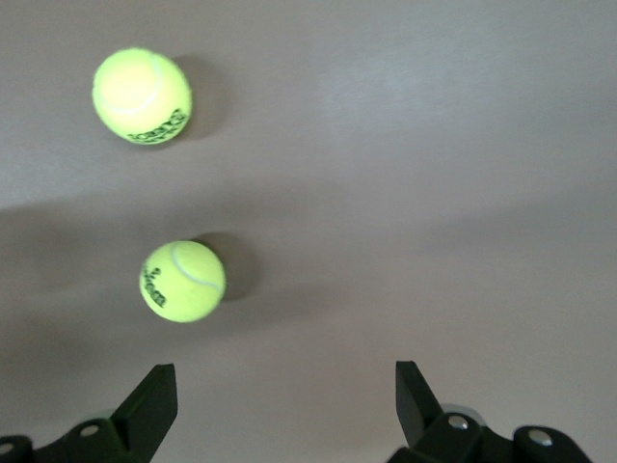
Using the gripper's own axes, the move from the fingertips to the tennis ball @ [140, 91] is ten centimetres left, fifteen centimetres up and eleven centimetres forward.
